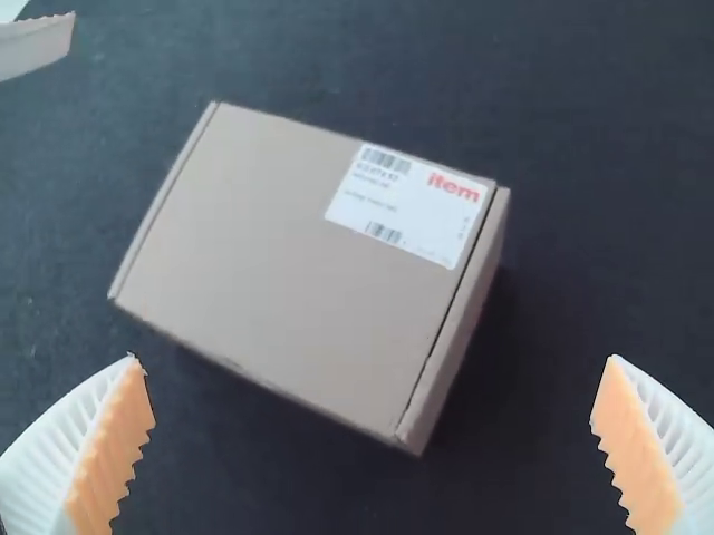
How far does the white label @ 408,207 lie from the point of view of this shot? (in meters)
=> Looks like 0.289 m.
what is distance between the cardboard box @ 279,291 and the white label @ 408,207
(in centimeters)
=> Around 7.2 cm, point to point.
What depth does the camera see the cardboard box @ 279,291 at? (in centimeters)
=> 28.7 cm or so.
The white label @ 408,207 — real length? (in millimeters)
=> That's around 68 mm.
